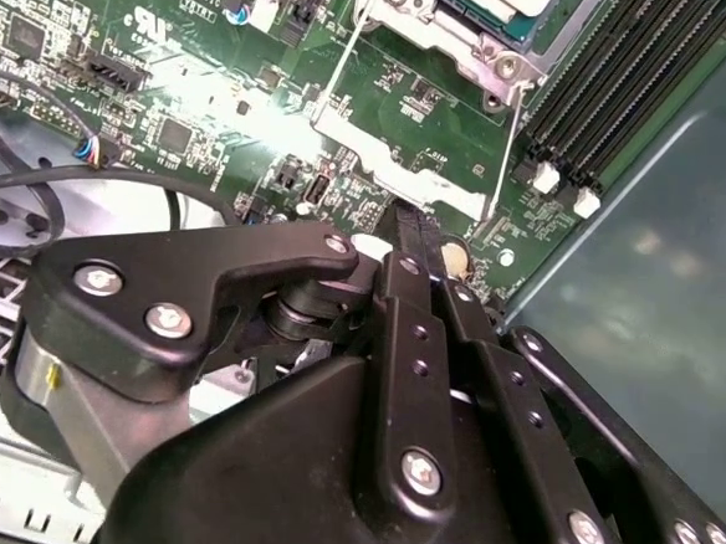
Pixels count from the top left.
Please tell me whether the spot at (163, 114) or the spot at (423, 421) is farther from the camera.
[A] the spot at (423, 421)
[B] the spot at (163, 114)
B
Please tell me whether the spot at (77, 281) or the spot at (703, 252) is farther from the camera.
[A] the spot at (77, 281)
[B] the spot at (703, 252)
B
Please tell me whether the spot at (602, 127) or the spot at (474, 309) is farther from the camera.
[A] the spot at (474, 309)
[B] the spot at (602, 127)
B
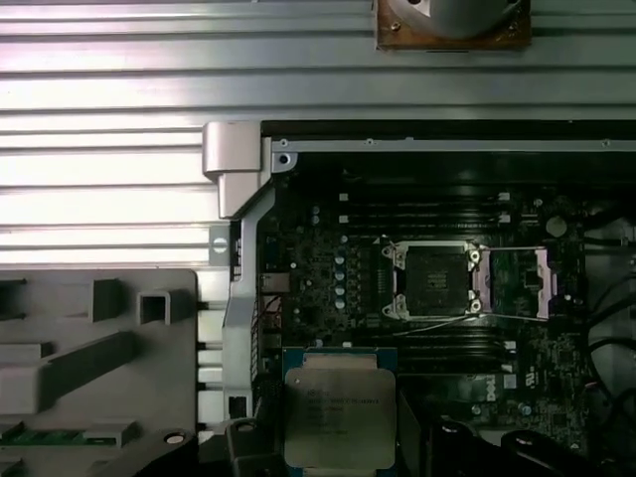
Please tell me whether the spot at (281, 127) or the spot at (267, 97) is farther from the camera.
[A] the spot at (267, 97)
[B] the spot at (281, 127)
A
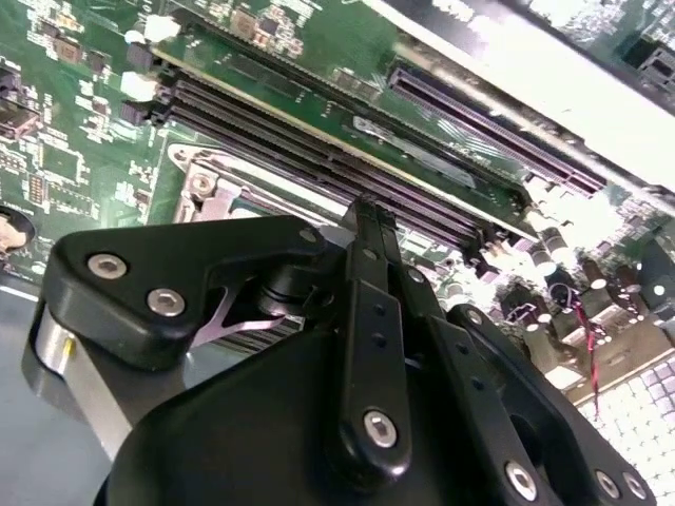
Please tell me whether the spot at (639, 375) or the spot at (44, 80) is farther from the camera.
[A] the spot at (44, 80)
[B] the spot at (639, 375)
B
